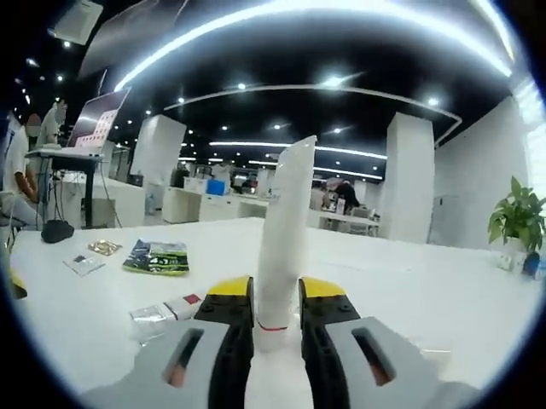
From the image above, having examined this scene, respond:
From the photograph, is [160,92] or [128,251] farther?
[160,92]

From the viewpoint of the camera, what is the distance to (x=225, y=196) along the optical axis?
2.74 m

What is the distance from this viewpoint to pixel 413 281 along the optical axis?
11.27 inches

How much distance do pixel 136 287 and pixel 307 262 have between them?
36.0 cm

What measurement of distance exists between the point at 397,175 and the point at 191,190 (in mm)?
3400

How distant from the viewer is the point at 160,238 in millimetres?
364

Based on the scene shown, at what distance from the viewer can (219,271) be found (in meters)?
0.28

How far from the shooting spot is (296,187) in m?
0.12

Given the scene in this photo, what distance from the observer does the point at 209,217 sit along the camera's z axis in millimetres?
2769

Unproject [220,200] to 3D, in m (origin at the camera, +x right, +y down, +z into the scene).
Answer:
(-0.880, 0.010, 2.734)

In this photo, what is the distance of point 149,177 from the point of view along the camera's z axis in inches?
132.45

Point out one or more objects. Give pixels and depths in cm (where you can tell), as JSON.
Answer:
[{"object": "potted plant", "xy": [516, 217]}, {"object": "white table", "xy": [426, 290]}, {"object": "tall white tube", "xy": [287, 221], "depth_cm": 11.7}]

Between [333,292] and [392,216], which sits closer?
[333,292]

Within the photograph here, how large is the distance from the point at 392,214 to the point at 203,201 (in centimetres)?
292.0

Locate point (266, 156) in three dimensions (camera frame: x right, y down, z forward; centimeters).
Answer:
(-27.2, -117.4, 474.6)

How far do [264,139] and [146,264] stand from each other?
4.87m

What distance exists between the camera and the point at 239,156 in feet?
16.02

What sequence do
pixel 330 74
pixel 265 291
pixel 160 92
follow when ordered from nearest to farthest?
pixel 265 291
pixel 330 74
pixel 160 92
